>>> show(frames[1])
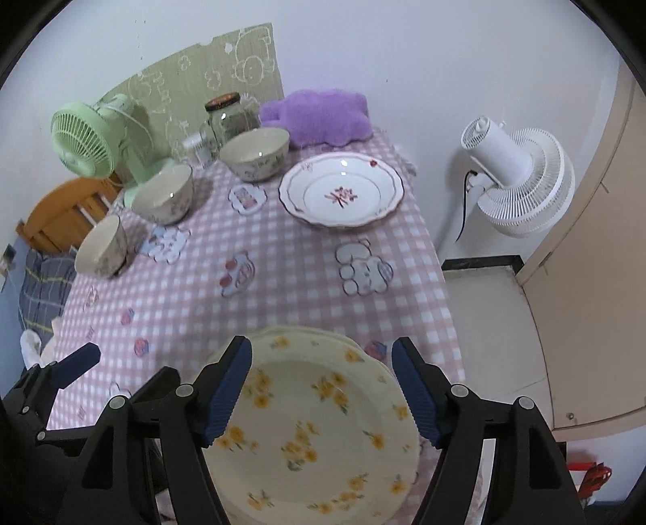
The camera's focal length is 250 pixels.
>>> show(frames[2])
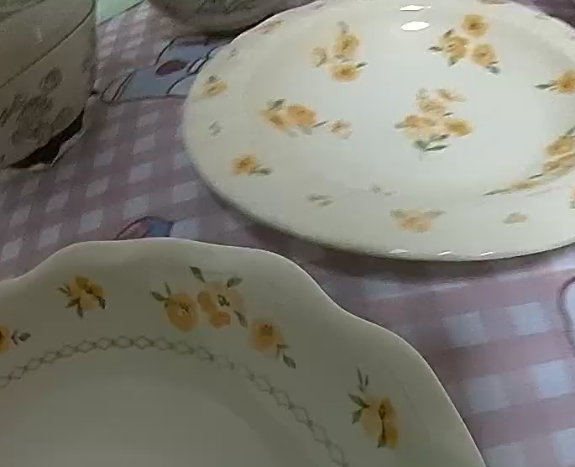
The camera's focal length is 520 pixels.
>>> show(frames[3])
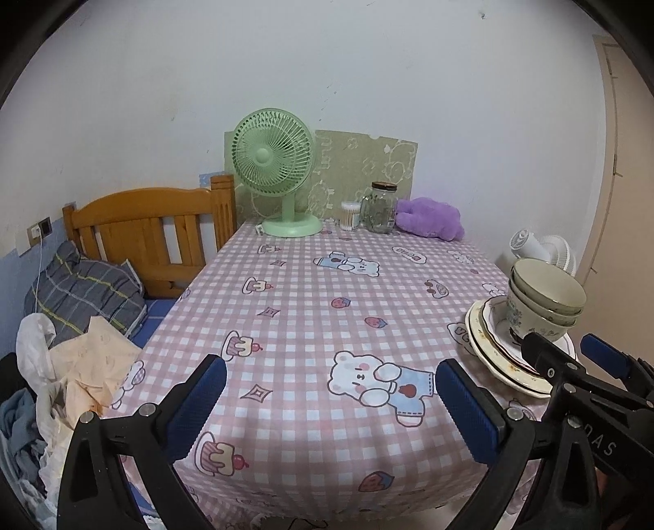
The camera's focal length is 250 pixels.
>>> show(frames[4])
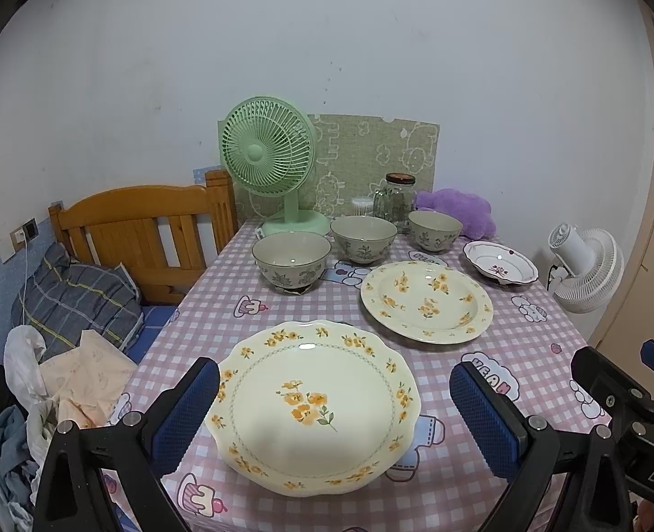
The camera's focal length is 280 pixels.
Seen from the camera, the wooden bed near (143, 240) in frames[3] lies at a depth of 765 millimetres.
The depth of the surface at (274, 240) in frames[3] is 606 millimetres.
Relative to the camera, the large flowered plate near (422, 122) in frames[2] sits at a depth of 236 millimetres.
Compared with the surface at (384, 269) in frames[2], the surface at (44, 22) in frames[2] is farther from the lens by 95 millimetres.
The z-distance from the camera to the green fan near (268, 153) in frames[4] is 490 millimetres.
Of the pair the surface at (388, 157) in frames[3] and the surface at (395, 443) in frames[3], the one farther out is the surface at (388, 157) in frames[3].
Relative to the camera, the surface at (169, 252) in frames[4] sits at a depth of 857 millimetres.
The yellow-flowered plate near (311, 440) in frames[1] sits 186 millimetres from the camera.
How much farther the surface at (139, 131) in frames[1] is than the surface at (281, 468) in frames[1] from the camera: 261 millimetres.
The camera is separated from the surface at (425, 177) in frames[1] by 634 millimetres.
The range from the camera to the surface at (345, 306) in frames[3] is 388 millimetres.
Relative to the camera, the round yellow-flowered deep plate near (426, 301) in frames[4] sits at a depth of 429 millimetres.
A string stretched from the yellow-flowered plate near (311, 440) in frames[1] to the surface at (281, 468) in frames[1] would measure 42 millimetres.
